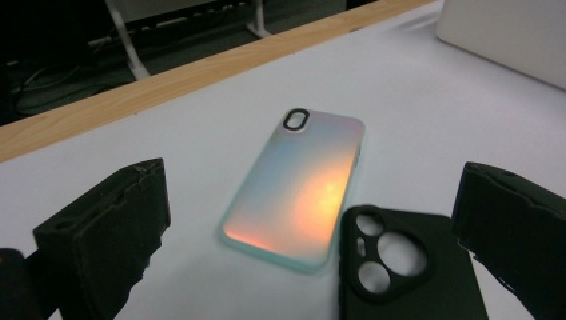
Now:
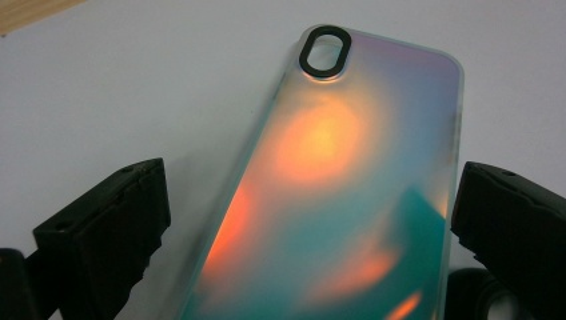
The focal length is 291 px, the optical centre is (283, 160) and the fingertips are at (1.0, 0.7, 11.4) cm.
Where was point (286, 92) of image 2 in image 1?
[275, 138]
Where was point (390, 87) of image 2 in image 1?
[326, 134]
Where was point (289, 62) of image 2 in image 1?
[278, 125]
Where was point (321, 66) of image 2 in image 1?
[293, 125]
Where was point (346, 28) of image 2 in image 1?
[308, 109]
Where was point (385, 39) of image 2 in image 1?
[327, 113]
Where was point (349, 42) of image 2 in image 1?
[308, 115]
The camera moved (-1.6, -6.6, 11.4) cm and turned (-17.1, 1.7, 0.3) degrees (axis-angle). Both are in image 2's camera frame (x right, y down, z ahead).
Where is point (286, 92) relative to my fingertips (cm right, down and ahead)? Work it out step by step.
Same point in image 1: (275, 138)
Lens distortion: small
With the camera's turn undone = (275, 138) rotated by (17.1, -1.7, -0.3) degrees = (265, 46)
Parallax in y = 46 - 92 = -46 px
Pixels from centre = 46 - 160 = -114 px
Depth = (focal length * move down - pixels from centre * move ahead) / parallax = (291 * (-6.6) - (-114) * 11.4) / (-46) = (-1920.6 - (-1299.6)) / (-46) = -621 / (-46) = 13.5 cm
Right of the camera = (x - centre x) * depth / focal length = (286 - 283) * 13.5 / 291 = 0.1 cm
Down from the camera = (y - centre y) * depth / focal length = (92 - 160) * 13.5 / 291 = -3.2 cm
Offset = (right, down, depth) - fingertips = (0.1, -3.2, 13.5) - (1.0, 0.7, 11.4) = (-0.9, -3.9, 2.1) cm
Between the fingers? no
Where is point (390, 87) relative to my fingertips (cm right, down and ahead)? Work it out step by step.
Same point in image 1: (326, 134)
Lens distortion: small
With the camera's turn undone = (326, 134) rotated by (17.1, -1.7, -0.3) degrees = (320, 41)
Parallax in x = 320 - 390 = -70 px
Pixels from centre = 320 - 283 = 37 px
Depth = (focal length * move right - pixels from centre * move ahead) / parallax = (291 * (-1.6) - 37 * 11.4) / (-70) = (-465.6 - 421.8) / (-70) = -887.4 / (-70) = 12.7 cm
Right of the camera = (x - centre x) * depth / focal length = (390 - 283) * 12.7 / 291 = 4.7 cm
Down from the camera = (y - centre y) * depth / focal length = (87 - 160) * 12.7 / 291 = -3.2 cm
Offset = (right, down, depth) - fingertips = (4.7, -3.2, 12.7) - (1.0, 0.7, 11.4) = (3.7, -3.9, 1.3) cm
Between the fingers? no
